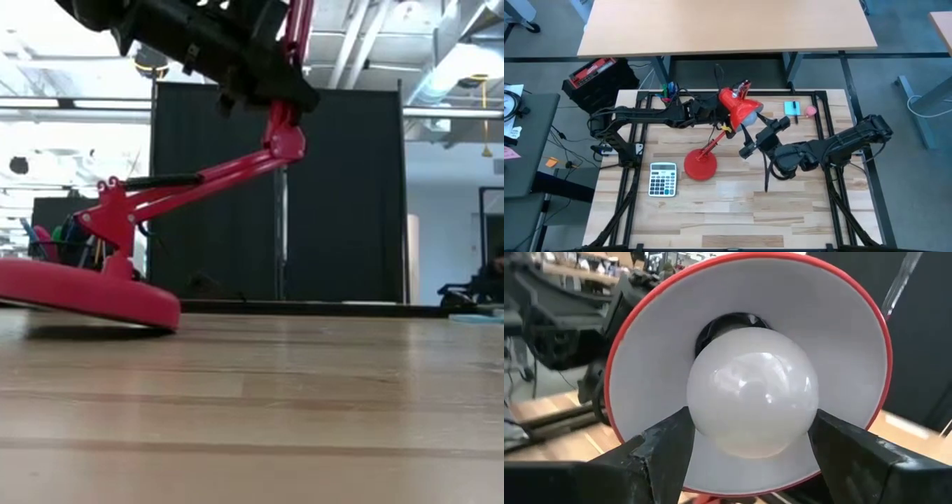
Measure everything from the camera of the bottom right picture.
the lightbulb located at <750, 392> vertical alignment error from the gripper axis, hand camera (centimetres; positive means up): +2
camera-to-lightbulb located at <750, 392> distance (centimetres): 9
